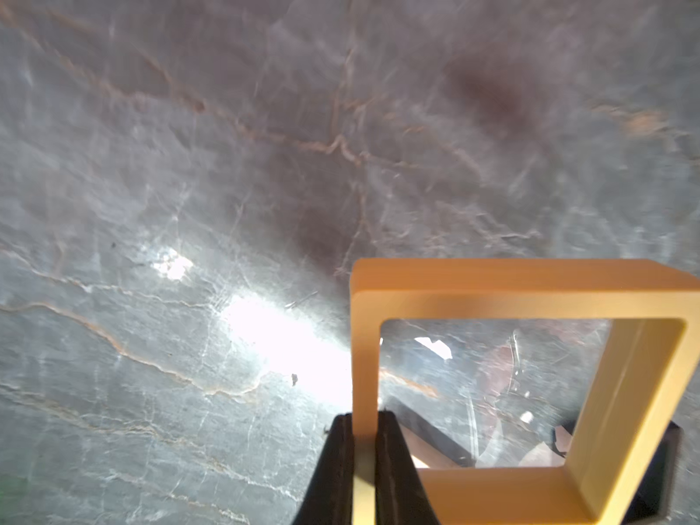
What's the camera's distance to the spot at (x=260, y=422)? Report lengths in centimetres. I'd say 15.8 centimetres.
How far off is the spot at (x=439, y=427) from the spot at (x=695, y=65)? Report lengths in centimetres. I'd say 21.8 centimetres.
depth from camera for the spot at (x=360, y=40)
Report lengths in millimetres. Close to 120 millimetres.
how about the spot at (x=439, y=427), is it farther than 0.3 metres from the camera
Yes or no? no
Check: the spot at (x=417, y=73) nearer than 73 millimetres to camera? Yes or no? no
